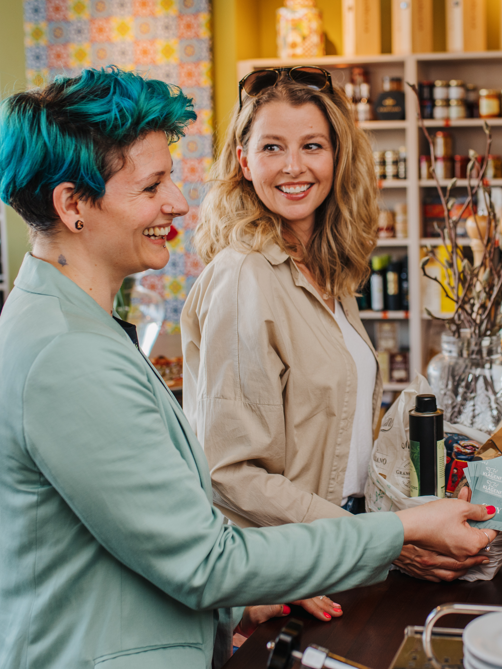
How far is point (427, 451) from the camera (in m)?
1.192
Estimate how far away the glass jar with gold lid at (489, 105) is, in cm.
461.7
